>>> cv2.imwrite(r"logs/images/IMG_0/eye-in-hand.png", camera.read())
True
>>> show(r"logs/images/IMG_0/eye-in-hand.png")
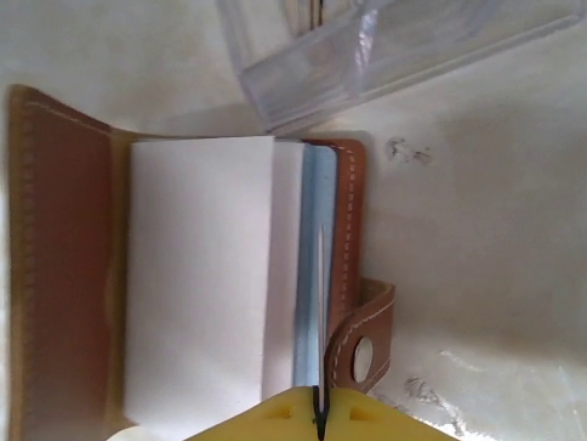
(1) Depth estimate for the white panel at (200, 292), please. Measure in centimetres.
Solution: 13.6
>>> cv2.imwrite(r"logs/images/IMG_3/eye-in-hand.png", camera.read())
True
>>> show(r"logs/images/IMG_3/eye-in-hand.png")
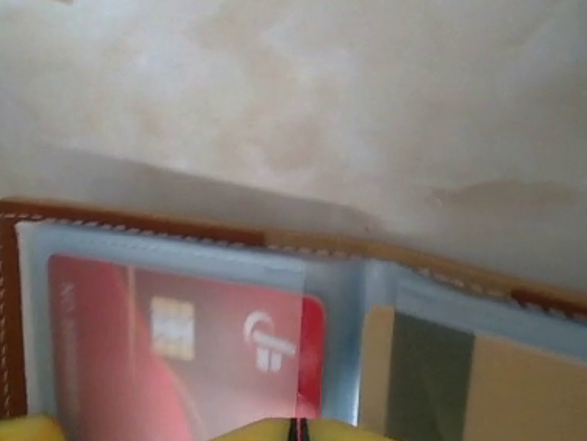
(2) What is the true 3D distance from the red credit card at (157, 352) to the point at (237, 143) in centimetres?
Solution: 4.0
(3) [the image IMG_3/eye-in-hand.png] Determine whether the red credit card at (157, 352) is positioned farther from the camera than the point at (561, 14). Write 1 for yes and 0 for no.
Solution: 1
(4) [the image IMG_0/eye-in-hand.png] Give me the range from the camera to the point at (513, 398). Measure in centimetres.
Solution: 12.9
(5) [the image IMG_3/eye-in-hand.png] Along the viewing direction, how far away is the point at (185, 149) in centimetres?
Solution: 11.6
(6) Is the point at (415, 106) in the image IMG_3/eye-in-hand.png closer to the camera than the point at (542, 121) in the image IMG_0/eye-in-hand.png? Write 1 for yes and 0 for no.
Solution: 1
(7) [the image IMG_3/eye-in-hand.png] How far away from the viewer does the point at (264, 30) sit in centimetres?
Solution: 10.4
